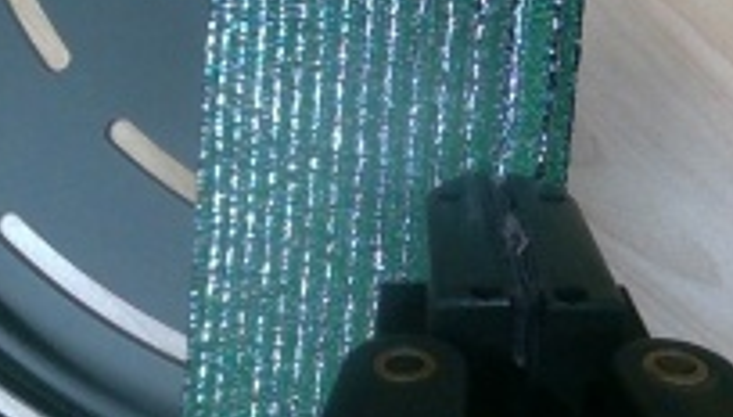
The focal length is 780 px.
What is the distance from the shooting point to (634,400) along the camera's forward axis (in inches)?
2.65

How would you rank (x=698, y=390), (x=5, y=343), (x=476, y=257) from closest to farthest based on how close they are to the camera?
(x=698, y=390), (x=476, y=257), (x=5, y=343)

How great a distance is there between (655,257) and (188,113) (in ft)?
0.47

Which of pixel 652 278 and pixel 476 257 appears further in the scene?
pixel 652 278

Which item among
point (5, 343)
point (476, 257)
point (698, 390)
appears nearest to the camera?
point (698, 390)

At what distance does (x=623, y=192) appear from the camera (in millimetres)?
227

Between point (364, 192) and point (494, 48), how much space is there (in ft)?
0.13

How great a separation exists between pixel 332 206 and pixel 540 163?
54mm

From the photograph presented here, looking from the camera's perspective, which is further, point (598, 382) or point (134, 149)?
point (134, 149)

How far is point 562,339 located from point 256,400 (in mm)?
107

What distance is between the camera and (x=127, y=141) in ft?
0.74

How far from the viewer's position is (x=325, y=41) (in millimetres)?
162

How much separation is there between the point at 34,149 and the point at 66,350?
0.187 feet

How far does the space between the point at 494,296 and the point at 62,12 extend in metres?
0.19

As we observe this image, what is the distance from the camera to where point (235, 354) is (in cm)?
17.5

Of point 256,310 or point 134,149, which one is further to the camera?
point 134,149

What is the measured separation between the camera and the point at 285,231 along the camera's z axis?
16.8cm

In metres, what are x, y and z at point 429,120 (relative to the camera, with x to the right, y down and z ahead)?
(0.011, -0.016, 0.139)

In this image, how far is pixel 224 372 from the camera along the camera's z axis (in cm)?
17.7

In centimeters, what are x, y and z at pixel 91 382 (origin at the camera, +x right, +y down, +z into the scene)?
(-7.6, 4.8, 22.2)

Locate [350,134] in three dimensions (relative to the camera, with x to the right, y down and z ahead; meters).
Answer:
(-0.003, -0.015, 0.156)

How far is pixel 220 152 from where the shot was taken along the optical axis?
0.18 meters

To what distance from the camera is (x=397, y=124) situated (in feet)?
0.48
